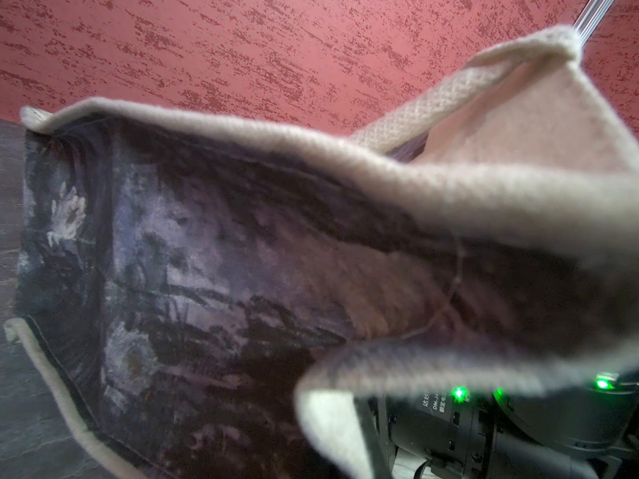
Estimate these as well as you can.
Need to know if the spot at [193, 47] is further from the camera than the spot at [388, 53]. (yes/no)
=> no
Looking at this photo, what's the depth of the spot at [57, 463]? I need it in centimetres. Digits only.
=> 17.2
Tell me the distance from the camera to the spot at [347, 15]. I need it in centimetres. Digits only.
=> 47.7
